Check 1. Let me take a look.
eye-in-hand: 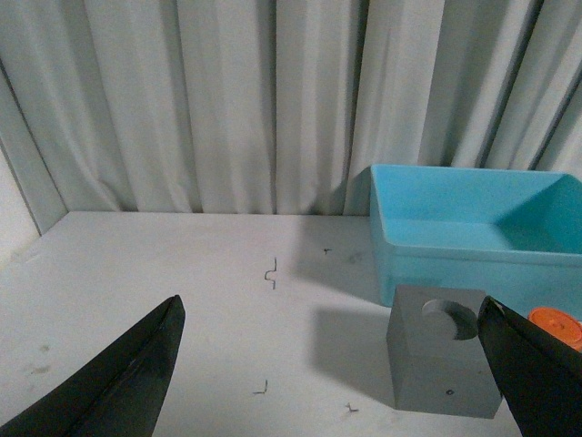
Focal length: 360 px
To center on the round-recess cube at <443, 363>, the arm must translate right.
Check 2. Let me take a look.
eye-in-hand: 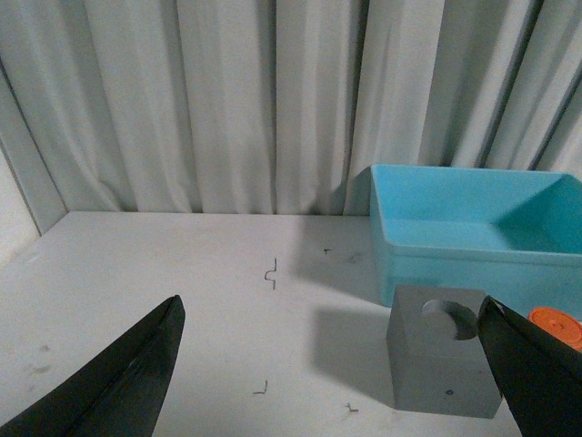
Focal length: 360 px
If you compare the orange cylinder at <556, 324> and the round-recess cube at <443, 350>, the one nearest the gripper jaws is the round-recess cube.
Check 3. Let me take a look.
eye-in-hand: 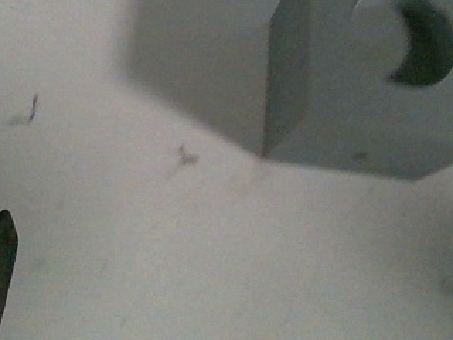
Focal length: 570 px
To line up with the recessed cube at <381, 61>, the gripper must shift right.
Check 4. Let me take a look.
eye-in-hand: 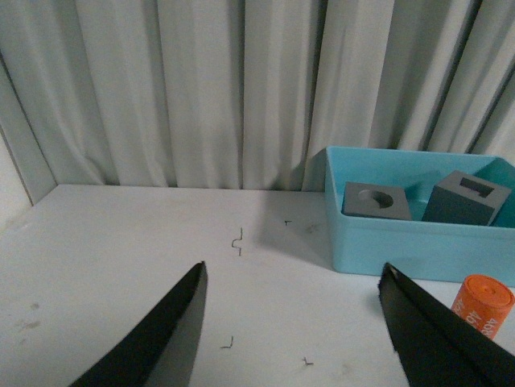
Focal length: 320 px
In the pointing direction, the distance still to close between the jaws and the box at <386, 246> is ten inches.
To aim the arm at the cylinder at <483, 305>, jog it nine inches right and seven inches down.
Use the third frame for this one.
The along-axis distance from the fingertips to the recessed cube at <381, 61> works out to six inches.
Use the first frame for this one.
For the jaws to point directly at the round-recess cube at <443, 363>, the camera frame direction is down.
